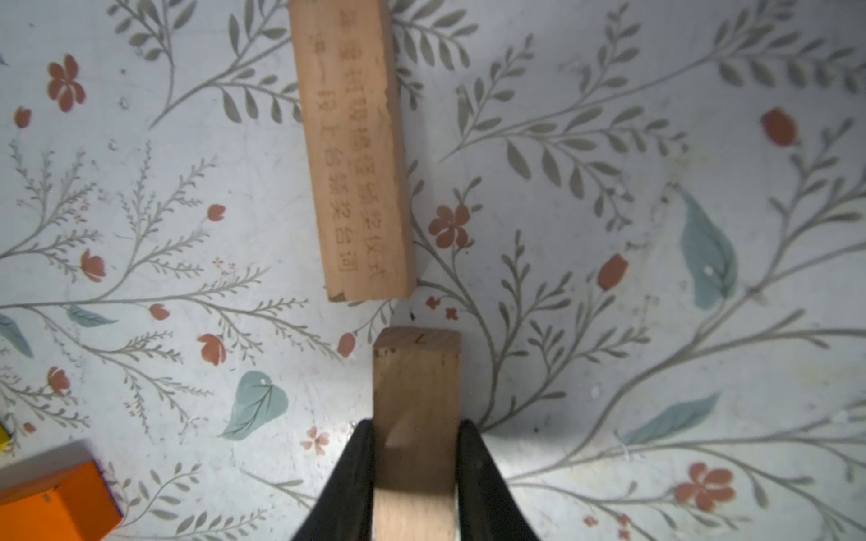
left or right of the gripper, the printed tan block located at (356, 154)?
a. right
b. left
b. left
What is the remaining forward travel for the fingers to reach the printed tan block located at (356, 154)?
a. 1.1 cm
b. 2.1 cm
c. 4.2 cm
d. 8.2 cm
b. 2.1 cm
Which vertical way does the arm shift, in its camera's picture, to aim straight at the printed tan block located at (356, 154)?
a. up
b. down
a. up
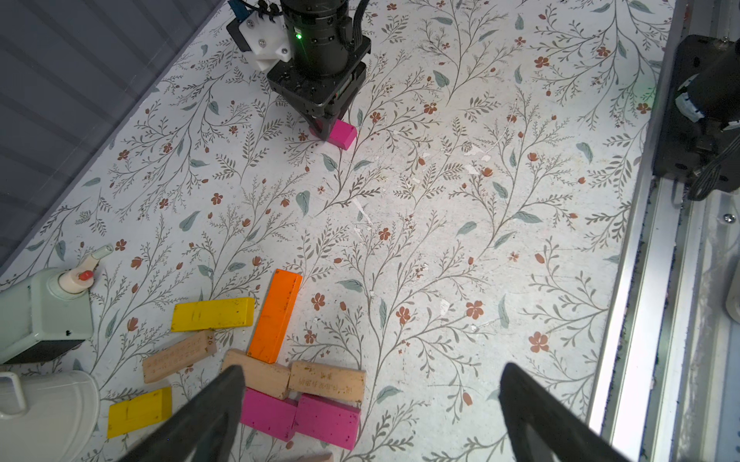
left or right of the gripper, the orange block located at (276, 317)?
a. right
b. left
b. left
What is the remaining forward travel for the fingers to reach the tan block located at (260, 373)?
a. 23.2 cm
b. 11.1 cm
b. 11.1 cm
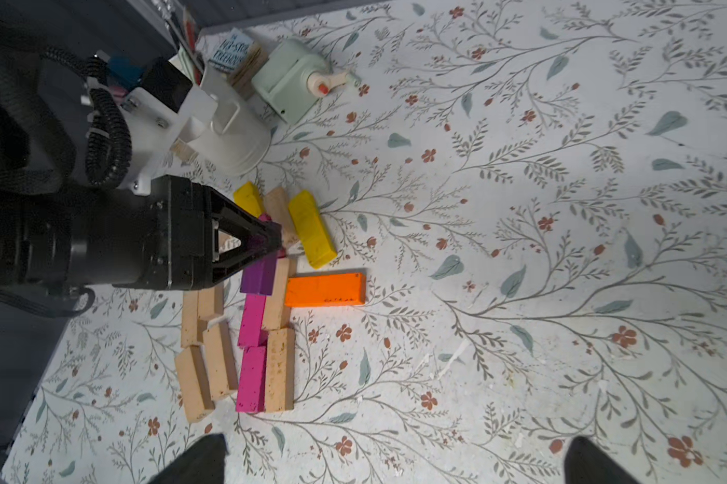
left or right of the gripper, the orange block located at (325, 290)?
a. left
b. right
a. left
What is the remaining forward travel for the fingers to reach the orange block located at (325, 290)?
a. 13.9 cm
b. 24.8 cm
b. 24.8 cm
